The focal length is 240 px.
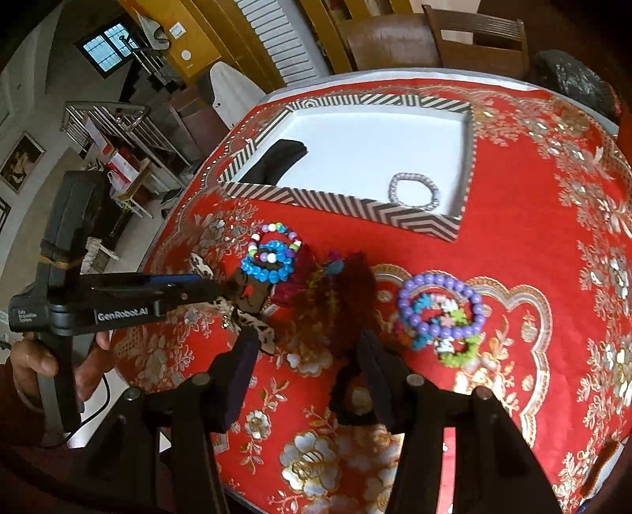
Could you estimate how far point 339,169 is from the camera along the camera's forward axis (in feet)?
0.945

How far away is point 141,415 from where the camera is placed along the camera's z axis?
2.17 inches

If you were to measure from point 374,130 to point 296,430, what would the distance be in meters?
0.380

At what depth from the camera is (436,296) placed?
0.572 feet

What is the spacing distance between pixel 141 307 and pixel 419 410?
148 mm

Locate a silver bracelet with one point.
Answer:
(415, 189)

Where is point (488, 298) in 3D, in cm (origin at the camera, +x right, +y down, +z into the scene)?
(15.1, 2.3, 15.7)

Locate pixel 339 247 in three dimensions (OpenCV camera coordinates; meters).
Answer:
(0.034, -0.022, 0.237)

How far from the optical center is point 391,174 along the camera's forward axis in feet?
0.823

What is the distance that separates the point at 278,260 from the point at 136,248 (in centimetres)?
270.3

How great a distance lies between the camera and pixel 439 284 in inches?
7.08

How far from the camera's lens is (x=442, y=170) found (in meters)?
0.226

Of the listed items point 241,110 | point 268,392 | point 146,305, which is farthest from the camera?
point 241,110

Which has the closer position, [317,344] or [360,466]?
[360,466]

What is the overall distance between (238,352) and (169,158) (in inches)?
102.66

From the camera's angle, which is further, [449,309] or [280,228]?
[280,228]

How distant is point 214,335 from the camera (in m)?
0.249

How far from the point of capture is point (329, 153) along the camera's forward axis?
12.26 inches
